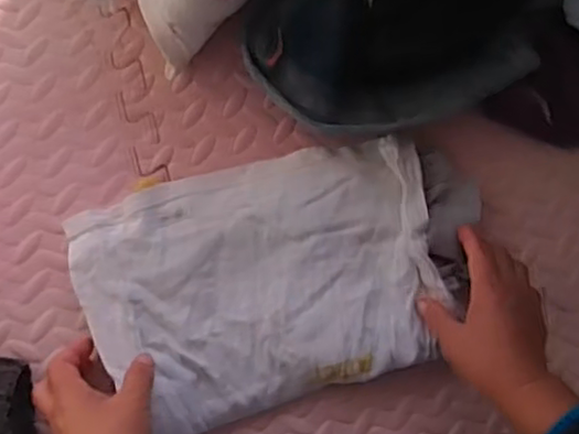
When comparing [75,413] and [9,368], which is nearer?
[75,413]

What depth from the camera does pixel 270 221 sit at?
0.59 m

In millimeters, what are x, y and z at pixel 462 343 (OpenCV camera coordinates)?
(128, 93, 521)

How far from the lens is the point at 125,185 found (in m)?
0.61

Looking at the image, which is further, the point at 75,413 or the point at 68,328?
the point at 68,328

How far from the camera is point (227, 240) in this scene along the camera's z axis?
1.947ft

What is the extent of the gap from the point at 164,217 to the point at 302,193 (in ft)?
0.38

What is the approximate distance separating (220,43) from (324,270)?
0.22 metres

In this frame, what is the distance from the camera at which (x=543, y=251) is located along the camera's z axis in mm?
610

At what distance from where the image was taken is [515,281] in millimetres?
550

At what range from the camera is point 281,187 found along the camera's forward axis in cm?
59.7

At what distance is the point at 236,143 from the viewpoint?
0.62 m

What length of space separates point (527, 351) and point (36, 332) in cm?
39.0

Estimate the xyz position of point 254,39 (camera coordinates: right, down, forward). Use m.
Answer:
(-0.028, -0.145, 0.576)

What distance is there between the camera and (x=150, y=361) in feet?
1.83

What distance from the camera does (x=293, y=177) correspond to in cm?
59.7

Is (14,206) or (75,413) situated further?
(14,206)

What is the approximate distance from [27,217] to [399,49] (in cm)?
33.8

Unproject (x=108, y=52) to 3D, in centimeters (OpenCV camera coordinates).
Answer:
(-15.5, -14.2, 62.0)

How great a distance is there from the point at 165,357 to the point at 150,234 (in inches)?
3.93

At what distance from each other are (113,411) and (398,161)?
0.29 m
